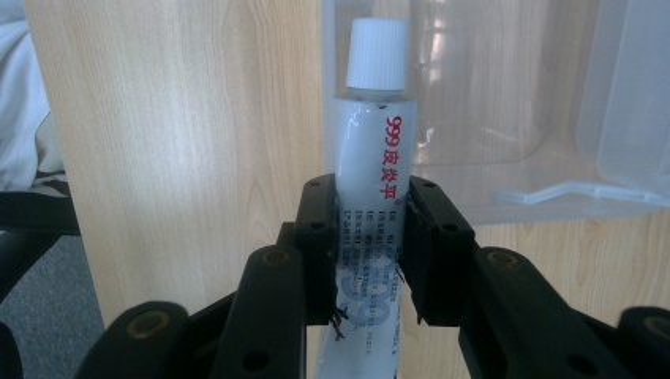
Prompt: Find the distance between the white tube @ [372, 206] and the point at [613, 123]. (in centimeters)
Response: ~28.8 centimetres.

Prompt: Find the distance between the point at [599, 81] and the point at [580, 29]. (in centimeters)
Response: ~4.3 centimetres.

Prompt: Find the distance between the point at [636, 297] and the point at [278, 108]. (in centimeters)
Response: ~37.2 centimetres.

